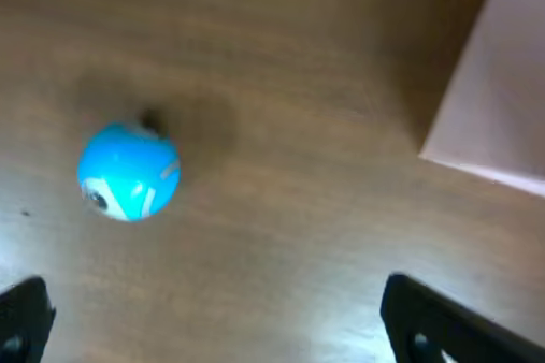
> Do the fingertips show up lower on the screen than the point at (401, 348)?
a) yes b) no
b
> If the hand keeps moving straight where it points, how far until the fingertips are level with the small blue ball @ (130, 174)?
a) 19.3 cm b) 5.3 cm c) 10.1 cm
c
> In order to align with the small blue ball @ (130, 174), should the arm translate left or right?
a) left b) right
a
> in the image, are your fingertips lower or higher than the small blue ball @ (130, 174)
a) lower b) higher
a
